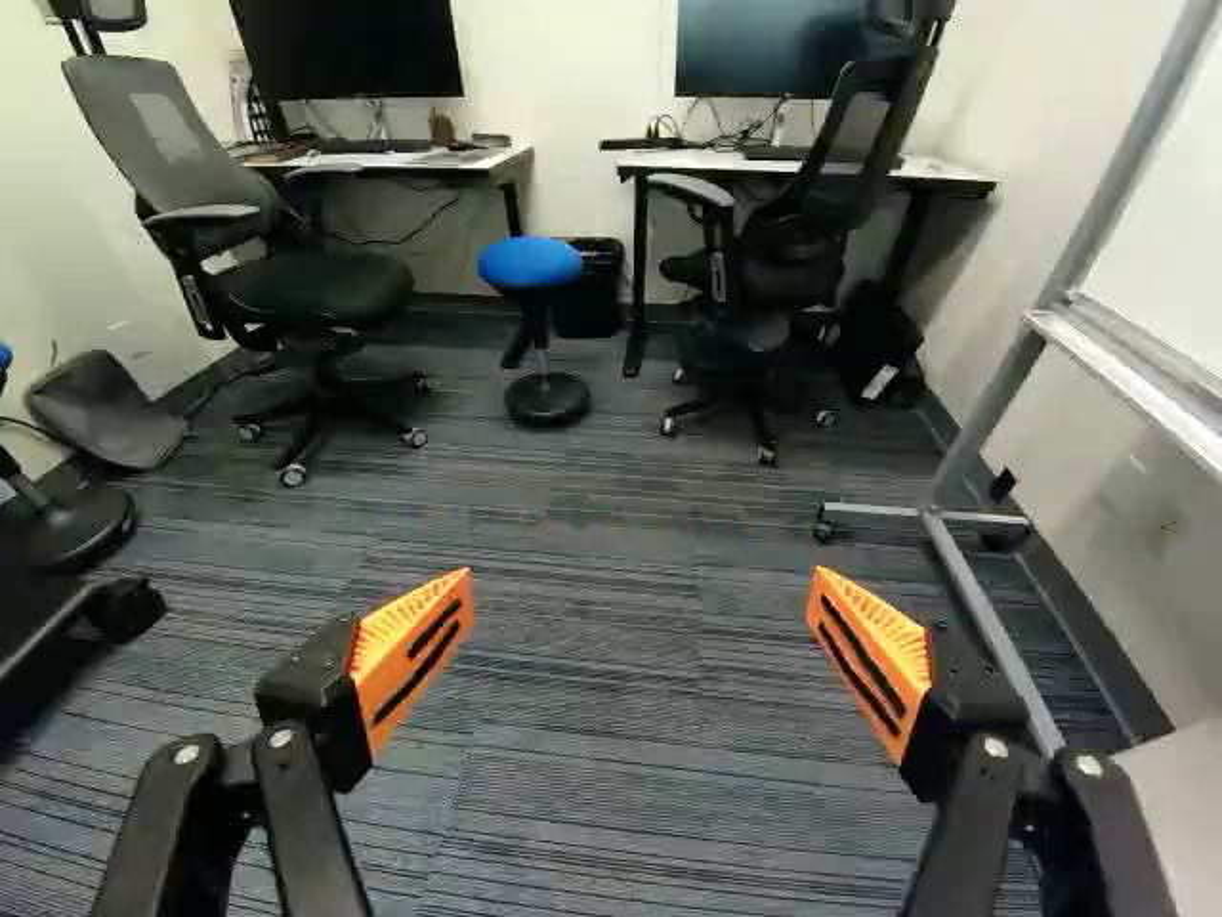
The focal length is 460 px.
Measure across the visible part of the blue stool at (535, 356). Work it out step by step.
Actual span ≈ 60.1 cm
Opposite edges: (528, 238), (540, 425)
Span in pixels = √((540 − 528)² + (425 − 238)²) = 187 px
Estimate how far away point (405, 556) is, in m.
1.255
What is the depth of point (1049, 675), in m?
1.010
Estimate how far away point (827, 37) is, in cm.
153.3
